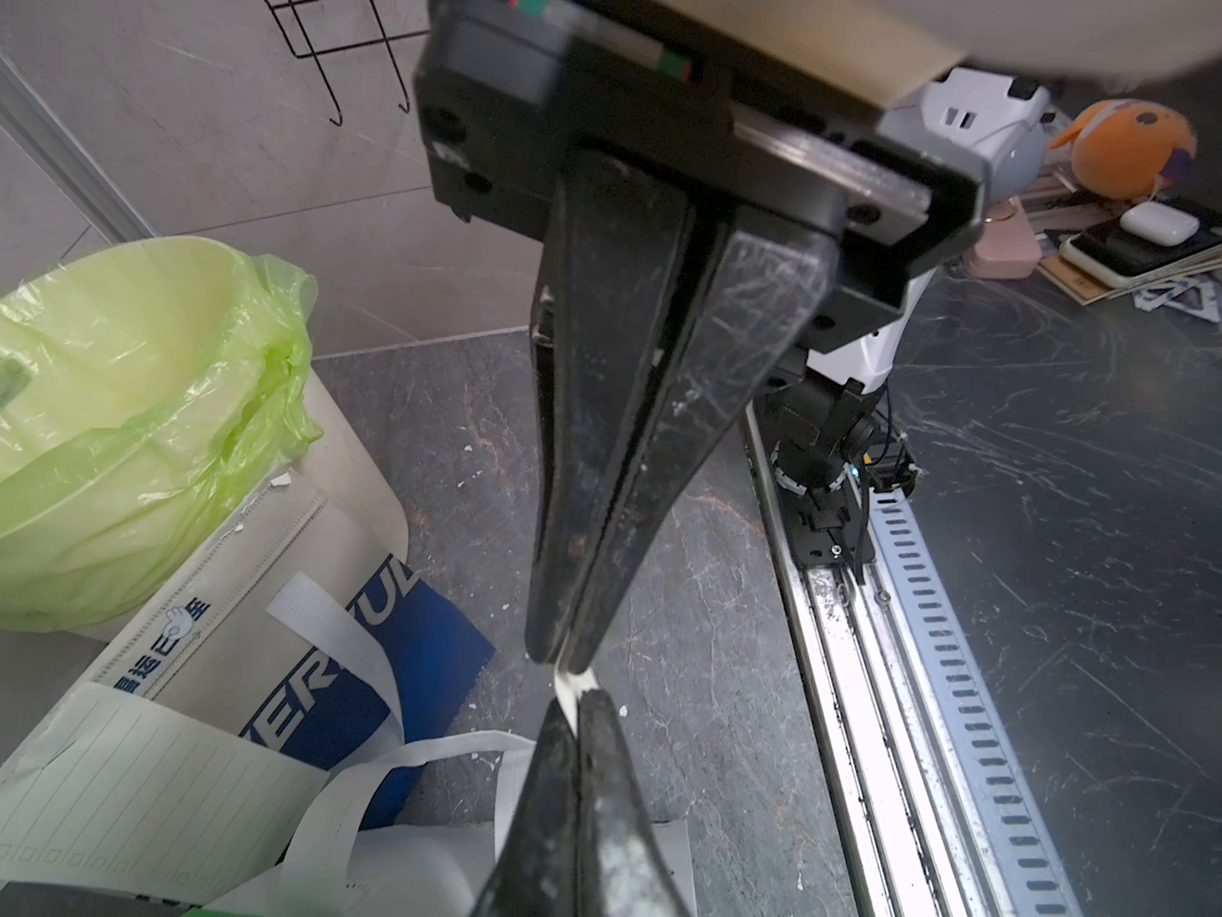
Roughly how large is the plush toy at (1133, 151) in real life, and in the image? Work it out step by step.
Actual span ≈ 14.0 cm
Edge pixels: (1093, 105), (1164, 187)
Span in the image = √((1164 − 1093)² + (187 − 105)²) = 108 px
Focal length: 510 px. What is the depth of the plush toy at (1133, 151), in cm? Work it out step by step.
Depth = focal length × actual span / span in the image = 510 × 14.0 / 108 = 66.1 cm
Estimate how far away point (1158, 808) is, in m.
0.354
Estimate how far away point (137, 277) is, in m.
0.416
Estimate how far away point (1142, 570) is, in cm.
43.7
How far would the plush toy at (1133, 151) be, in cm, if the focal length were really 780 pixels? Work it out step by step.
Depth = focal length × actual span / span in the image = 780 × 14.0 / 108 = 101.1 cm
